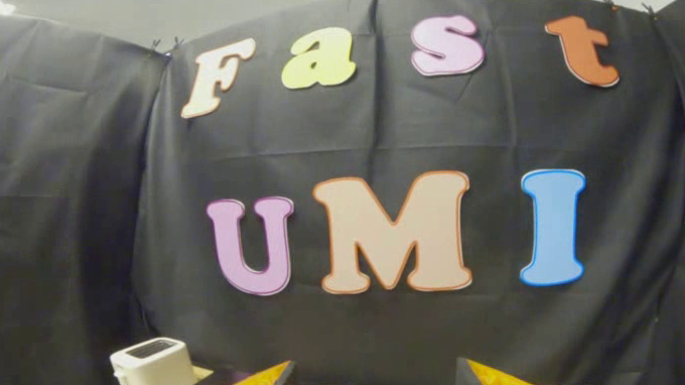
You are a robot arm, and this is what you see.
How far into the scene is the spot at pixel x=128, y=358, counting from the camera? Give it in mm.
613
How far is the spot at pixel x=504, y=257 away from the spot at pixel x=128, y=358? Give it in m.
0.994
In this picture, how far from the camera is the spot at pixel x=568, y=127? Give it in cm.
65.4
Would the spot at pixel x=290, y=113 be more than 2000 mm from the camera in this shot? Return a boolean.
False
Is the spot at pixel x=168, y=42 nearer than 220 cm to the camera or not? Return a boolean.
True
